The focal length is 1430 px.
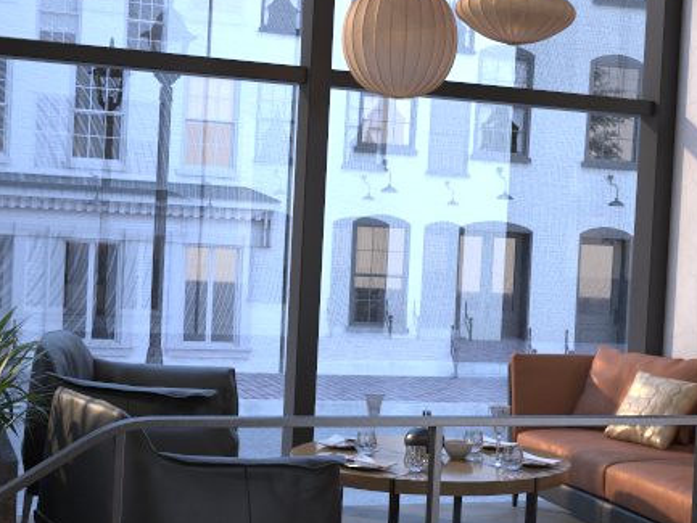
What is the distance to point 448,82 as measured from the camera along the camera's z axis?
6.87 m

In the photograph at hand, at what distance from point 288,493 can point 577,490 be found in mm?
2033

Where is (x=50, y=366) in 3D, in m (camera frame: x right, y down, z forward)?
(-1.12, 0.40, 5.63)

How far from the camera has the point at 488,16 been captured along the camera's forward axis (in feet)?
17.6

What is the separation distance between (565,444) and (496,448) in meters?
0.95

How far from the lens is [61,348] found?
586 centimetres

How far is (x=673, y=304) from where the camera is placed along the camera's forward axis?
23.3 ft

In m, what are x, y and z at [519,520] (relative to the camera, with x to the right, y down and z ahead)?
(0.78, 1.19, 6.52)

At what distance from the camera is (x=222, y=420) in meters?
3.37

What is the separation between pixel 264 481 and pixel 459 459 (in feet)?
4.22

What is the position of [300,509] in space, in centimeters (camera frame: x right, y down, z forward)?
(-15, 78, 452)

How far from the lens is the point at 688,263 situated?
6.98 meters

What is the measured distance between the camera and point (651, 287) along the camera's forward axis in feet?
23.5

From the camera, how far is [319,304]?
6.68 m

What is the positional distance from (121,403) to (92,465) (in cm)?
114

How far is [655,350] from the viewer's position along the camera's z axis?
7183 mm

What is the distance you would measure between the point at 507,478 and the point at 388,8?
74.0 inches
